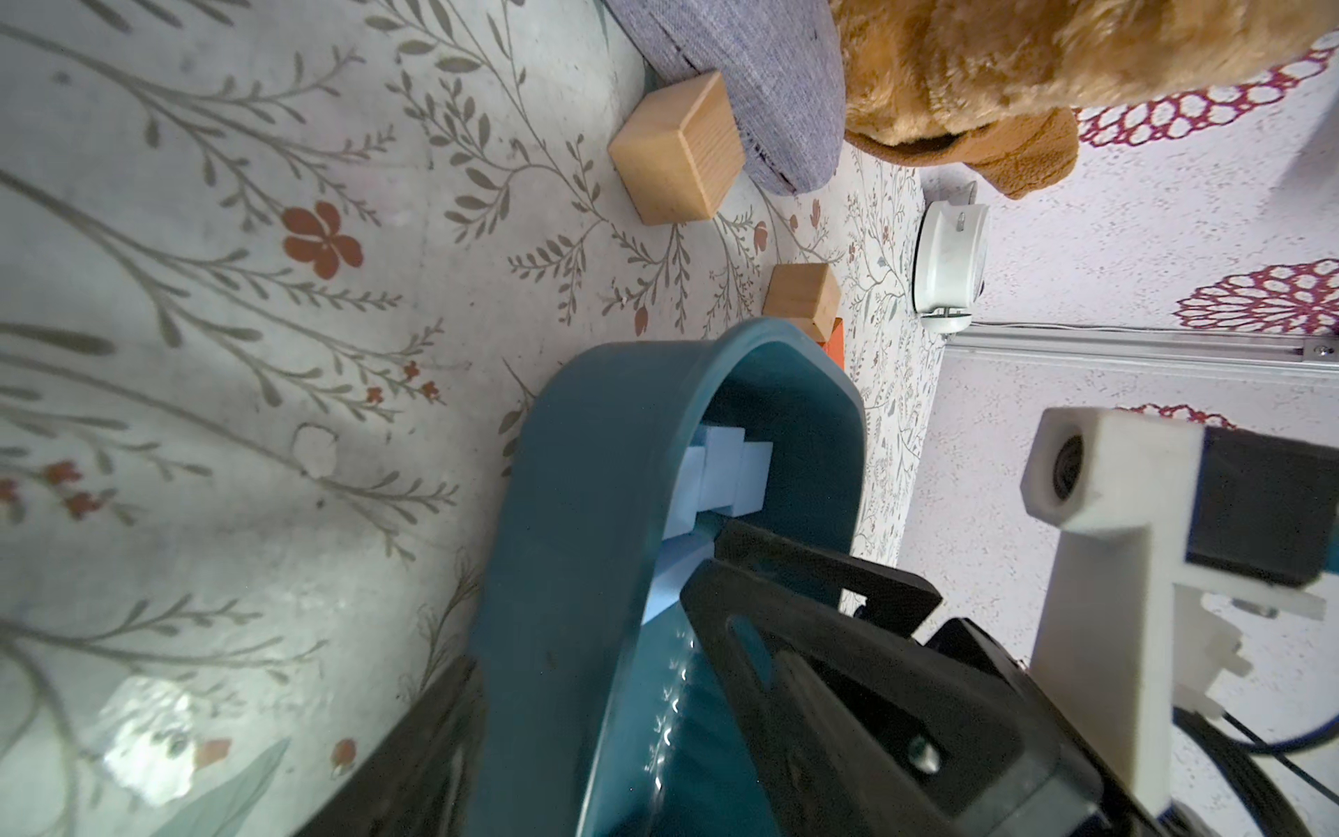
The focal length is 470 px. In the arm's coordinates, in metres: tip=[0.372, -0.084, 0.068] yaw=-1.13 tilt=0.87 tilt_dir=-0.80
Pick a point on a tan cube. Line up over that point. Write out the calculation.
Tan cube: pixel (676, 149)
Where the gripper would land: (476, 568)
Error right in the picture ≈ 0.062 m
Error up in the picture ≈ 0.112 m
Picture right, in the arm's axes = (cos(yaw), sin(yaw)) = (cos(-1.13), sin(-1.13)) = (0.427, -0.904)
Picture up, in the arm's axes = (-sin(yaw), cos(yaw)) = (0.904, 0.427)
Move = error right × picture right + error up × picture up = 0.062 × (0.427, -0.904) + 0.112 × (0.904, 0.427) = (0.128, -0.008) m
Target = tip + move = (0.372, -0.084) + (0.128, -0.008) = (0.500, -0.092) m
Distance to move = √(0.128² + (-0.008)²) = 0.128 m
Lined up already (within 0.02 m)? 0.128 ≥ 0.02, so no
